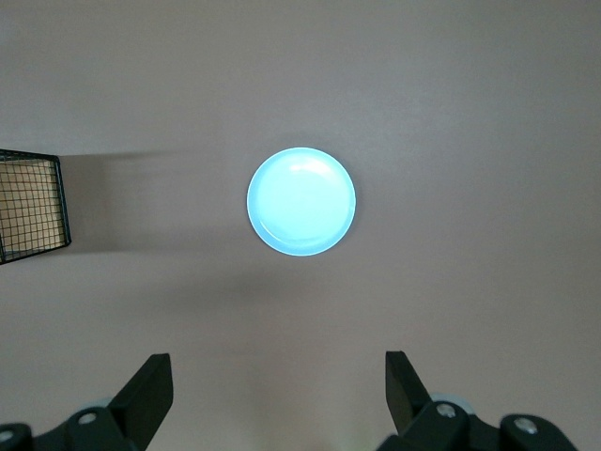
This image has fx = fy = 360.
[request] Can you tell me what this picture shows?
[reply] A round, pale blue plate-like object sits on a plain grey surface, with part of a black wire mesh basket at one side and dark gripper fingers along the bottom.
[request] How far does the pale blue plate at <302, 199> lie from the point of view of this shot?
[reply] 24.8 inches
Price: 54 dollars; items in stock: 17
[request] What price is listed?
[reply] The listed price is 54 dollars.
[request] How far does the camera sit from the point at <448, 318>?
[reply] 26.0 inches
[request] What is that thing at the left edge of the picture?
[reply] A black wire mesh basket
